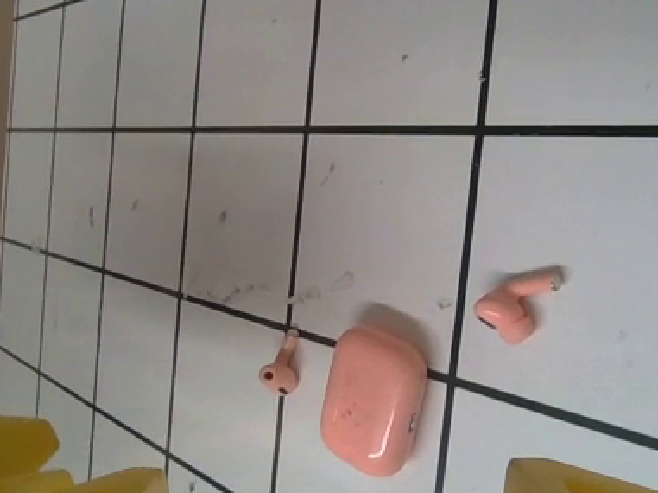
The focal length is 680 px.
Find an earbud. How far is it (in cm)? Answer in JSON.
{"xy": [278, 377], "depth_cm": 32.9}
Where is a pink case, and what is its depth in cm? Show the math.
Pixel: (379, 374)
Edges: (357, 468), (388, 335)
Apparent span = sqrt((388 - 357)^2 + (468 - 335)^2) = 137 px
Real span: about 5.7 cm
Distance from the camera = focal length * real span / apparent span = 680 * 5.7 / 137 = 28.3 cm
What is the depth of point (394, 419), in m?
0.274
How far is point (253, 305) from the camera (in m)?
0.367
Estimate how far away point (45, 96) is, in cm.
56.6
